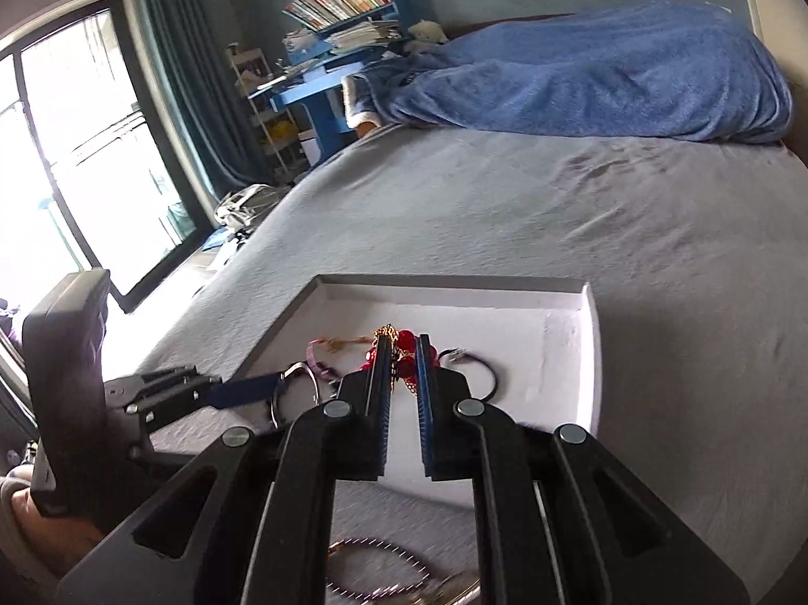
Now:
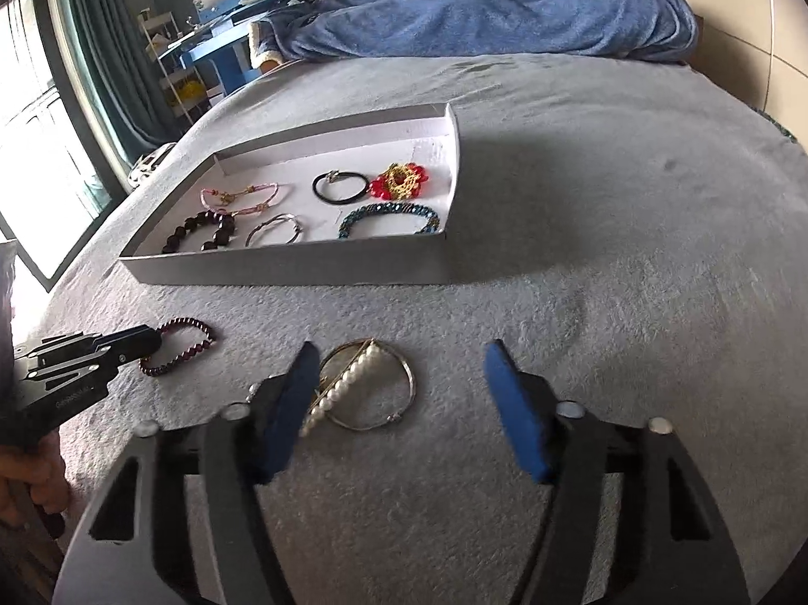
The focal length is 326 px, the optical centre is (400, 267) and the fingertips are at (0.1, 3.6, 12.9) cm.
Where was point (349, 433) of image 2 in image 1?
out of view
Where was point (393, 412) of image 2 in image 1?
out of view
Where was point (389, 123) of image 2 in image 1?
[519, 291]
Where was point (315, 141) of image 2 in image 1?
[435, 293]
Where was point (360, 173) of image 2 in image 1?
[487, 360]
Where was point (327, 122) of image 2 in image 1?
[449, 276]
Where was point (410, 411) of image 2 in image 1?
out of view
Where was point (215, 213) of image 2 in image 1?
[328, 372]
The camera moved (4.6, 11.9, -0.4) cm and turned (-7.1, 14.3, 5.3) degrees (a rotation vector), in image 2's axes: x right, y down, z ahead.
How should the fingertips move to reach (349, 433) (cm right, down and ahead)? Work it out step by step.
Match in image 1: out of view, so can't triangulate
Estimated depth ≈ 12.6 cm
Right of the camera ≈ -2.2 cm
Down from the camera ≈ 7.2 cm
From the fingertips = (right, down, depth) − fingertips = (-2.2, 7.2, 12.6) − (0.1, 3.6, 12.9) = (-2.3, 3.6, -0.3) cm
Between the fingers? no
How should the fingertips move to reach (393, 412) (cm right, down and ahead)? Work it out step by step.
Match in image 1: out of view, so can't triangulate
Estimated depth ≈ 13.0 cm
Right of the camera ≈ -0.3 cm
Down from the camera ≈ 6.3 cm
From the fingertips = (right, down, depth) − fingertips = (-0.3, 6.3, 13.0) − (0.1, 3.6, 12.9) = (-0.4, 2.7, 0.1) cm
Between the fingers? no
